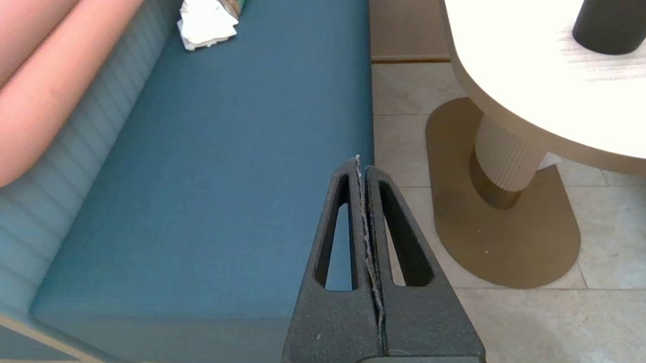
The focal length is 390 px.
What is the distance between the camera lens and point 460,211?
1.132m

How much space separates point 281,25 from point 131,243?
2.096 feet

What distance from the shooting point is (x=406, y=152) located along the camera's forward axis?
4.433 ft

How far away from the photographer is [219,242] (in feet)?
2.008

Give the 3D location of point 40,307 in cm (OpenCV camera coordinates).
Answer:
(-44.5, 19.9, 60.6)

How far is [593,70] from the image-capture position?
1.192 ft

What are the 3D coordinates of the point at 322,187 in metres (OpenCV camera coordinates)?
(-0.001, 0.009, 0.660)

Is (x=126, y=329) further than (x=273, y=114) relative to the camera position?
No

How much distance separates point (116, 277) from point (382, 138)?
101.2cm

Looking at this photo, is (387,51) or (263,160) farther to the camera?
(387,51)

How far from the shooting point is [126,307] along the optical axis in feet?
1.899

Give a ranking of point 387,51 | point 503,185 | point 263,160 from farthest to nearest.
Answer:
point 387,51 > point 503,185 > point 263,160

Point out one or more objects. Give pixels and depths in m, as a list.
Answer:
- cup (627, 8): 0.339 m

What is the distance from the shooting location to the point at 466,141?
50.76 inches

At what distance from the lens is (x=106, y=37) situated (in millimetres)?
706

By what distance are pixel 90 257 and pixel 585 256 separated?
1144 millimetres

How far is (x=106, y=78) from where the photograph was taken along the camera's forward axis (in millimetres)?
773

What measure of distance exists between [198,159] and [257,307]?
0.315m
